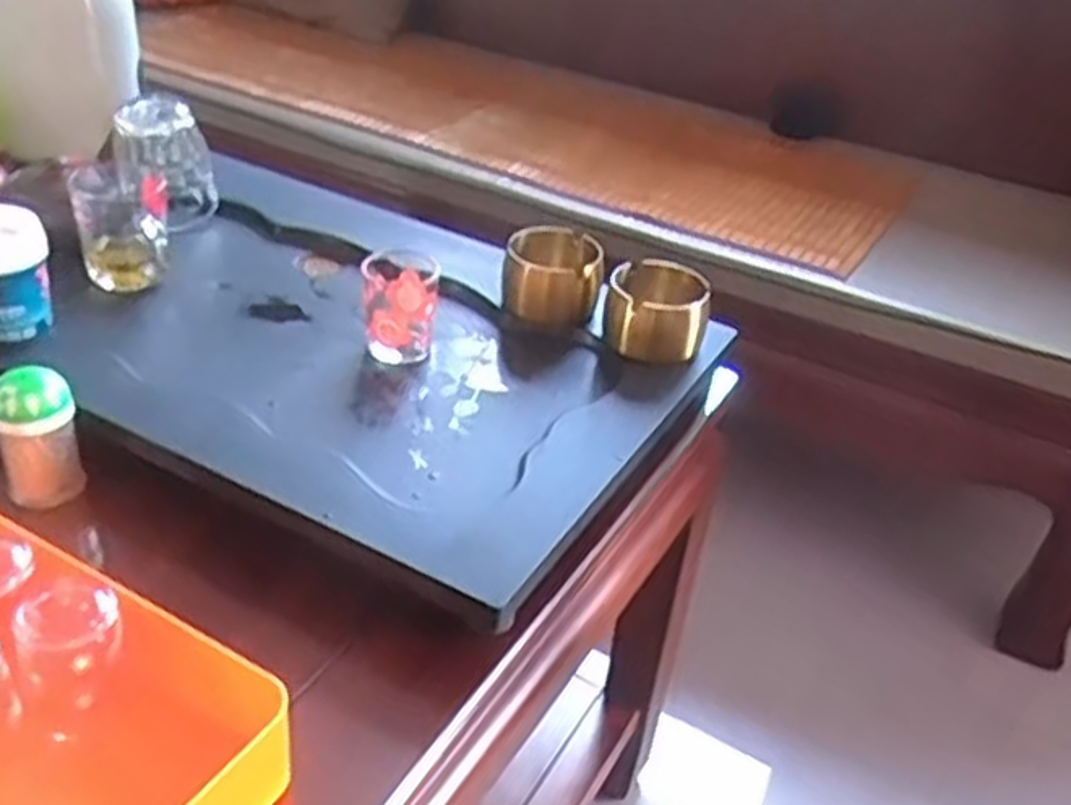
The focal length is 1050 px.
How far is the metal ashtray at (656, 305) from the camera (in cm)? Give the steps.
Endpoints: (603, 312), (709, 312)
True size: about 8.1 cm
Size in the image = 709 - 603 = 106 px
Depth = focal length * true size / size in the image = 1050 * 8.1 / 106 = 80.2 cm
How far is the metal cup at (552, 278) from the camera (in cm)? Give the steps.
Endpoints: (553, 225), (554, 331)
True size: about 8.5 cm
Size in the image = sqrt((554 - 553)^2 + (331 - 225)^2) = 106 px
Depth = focal length * true size / size in the image = 1050 * 8.5 / 106 = 84.2 cm
